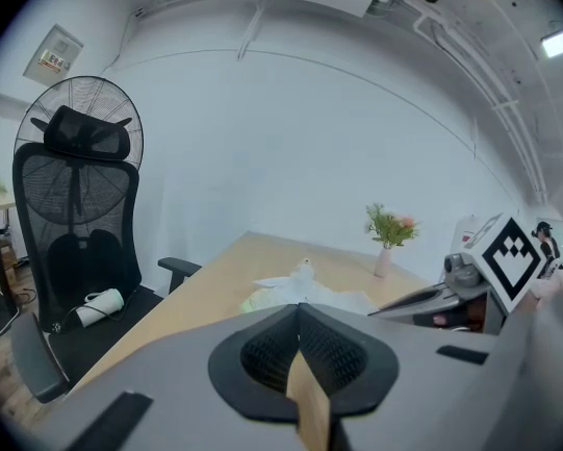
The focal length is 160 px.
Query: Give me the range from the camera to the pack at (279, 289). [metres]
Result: 0.23 m
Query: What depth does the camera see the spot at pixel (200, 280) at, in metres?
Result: 0.31 m
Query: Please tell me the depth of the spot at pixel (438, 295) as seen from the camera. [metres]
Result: 0.11 m
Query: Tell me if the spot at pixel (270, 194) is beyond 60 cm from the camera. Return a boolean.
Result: true
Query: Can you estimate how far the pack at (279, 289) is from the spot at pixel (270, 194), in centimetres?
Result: 81 cm
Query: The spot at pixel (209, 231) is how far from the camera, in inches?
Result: 39 in
